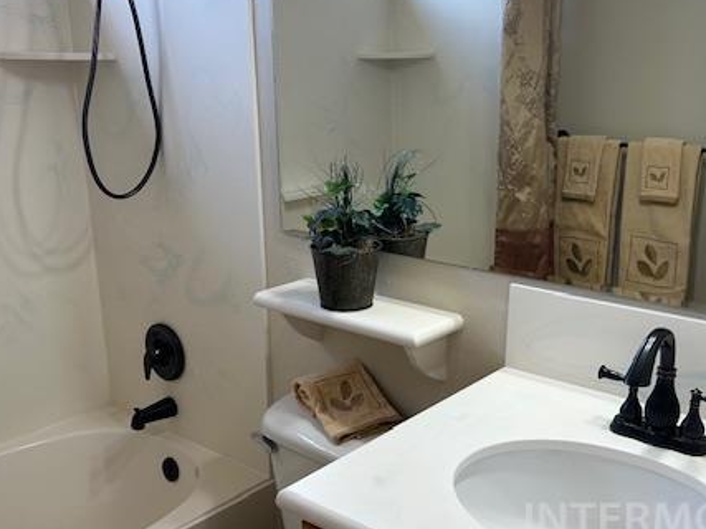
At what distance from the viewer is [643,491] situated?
45.5 inches

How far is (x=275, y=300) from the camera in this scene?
66.3 inches

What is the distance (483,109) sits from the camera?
1.49 metres

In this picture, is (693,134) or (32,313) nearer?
(693,134)

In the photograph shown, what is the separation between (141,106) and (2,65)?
412 millimetres

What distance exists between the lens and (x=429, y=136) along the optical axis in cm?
157

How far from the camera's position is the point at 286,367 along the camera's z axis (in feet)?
6.35

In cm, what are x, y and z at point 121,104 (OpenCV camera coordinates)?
(-63, -43, 212)

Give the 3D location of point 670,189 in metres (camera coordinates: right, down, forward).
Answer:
(0.52, -0.12, 1.24)

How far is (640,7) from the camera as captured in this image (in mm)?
1252

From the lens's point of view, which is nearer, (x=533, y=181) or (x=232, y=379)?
(x=533, y=181)

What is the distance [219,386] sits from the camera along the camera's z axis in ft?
6.91

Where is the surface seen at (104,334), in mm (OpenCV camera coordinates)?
(-792, 226, 2459)

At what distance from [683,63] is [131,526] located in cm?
194

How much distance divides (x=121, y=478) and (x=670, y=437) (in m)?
1.71

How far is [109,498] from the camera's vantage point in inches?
91.4

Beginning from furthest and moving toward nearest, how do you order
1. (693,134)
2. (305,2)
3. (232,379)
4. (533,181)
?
(232,379) > (305,2) > (533,181) > (693,134)

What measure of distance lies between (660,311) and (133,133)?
146 centimetres

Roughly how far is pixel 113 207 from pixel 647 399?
5.34ft

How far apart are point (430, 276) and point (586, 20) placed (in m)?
0.58

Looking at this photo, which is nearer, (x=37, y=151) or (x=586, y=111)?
(x=586, y=111)

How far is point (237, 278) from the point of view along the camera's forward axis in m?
1.97

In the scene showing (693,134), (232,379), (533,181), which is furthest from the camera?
(232,379)
